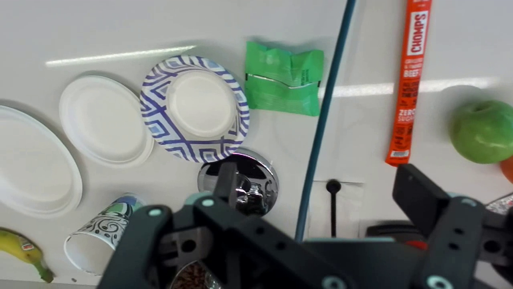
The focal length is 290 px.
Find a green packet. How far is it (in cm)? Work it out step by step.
Location: (282, 96)
Edge pixels: (245, 74), (320, 83)
Size in the image = sqrt((320 - 245)^2 + (83 - 74)^2) = 76 px
True size: about 9.6 cm
Depth = focal length * true size / size in the image = 290 * 9.6 / 76 = 36.6 cm
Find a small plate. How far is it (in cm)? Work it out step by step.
Location: (106, 120)
Edge pixels: (86, 76), (120, 168)
Size in the image = sqrt((120 - 86)^2 + (168 - 76)^2) = 98 px
True size: about 14.7 cm
Depth = focal length * true size / size in the image = 290 * 14.7 / 98 = 43.5 cm
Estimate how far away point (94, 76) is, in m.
0.42
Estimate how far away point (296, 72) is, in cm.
35.2
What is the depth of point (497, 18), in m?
0.32
